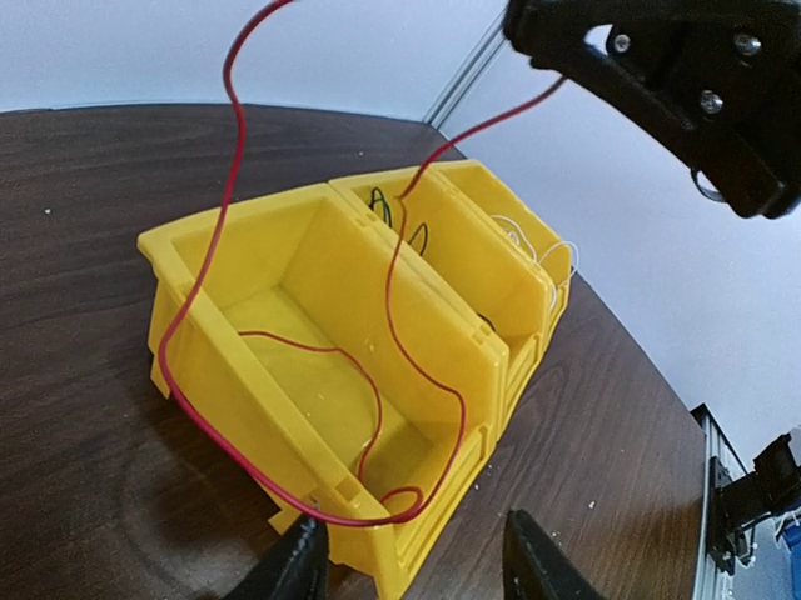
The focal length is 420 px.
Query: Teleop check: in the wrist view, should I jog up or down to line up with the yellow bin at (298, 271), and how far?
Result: Approximately 0.2 inches up.
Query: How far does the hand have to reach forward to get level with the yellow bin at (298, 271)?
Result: 7.0 inches from the fingertips.
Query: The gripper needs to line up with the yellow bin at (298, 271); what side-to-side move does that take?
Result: 2.9 inches left or so.
